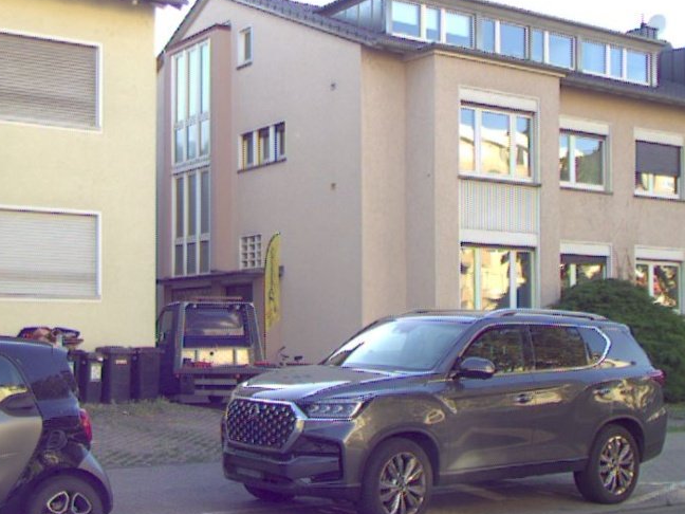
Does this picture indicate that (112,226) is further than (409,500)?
Yes

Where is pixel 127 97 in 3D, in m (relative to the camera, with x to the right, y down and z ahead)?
(-4.25, -3.02, 20.30)

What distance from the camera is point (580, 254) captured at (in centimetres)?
2944

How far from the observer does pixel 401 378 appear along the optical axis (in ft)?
29.2

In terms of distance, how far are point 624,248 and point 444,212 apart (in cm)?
772

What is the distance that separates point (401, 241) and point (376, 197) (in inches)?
45.1

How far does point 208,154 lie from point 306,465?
65.7 ft

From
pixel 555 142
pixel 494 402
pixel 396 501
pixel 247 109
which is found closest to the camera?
pixel 396 501

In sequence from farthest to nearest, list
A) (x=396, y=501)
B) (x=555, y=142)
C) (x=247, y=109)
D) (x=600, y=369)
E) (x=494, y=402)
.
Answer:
(x=555, y=142), (x=247, y=109), (x=600, y=369), (x=494, y=402), (x=396, y=501)

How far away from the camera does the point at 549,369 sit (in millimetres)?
10324

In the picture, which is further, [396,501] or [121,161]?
[121,161]

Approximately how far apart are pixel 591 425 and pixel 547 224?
16082 mm

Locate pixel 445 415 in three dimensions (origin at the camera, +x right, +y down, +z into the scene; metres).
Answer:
(0.87, 1.34, 9.30)

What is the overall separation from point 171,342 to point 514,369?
11.9 metres

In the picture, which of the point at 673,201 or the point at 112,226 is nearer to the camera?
the point at 112,226

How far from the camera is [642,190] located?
30435 mm

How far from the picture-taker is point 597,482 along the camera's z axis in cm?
1059

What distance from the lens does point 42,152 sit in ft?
62.4

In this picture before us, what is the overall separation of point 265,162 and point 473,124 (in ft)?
17.0

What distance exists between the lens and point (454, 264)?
93.2ft

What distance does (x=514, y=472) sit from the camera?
38.5ft

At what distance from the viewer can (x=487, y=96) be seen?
2525cm

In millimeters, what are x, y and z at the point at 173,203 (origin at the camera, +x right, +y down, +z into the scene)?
(-4910, -1486, 29836)
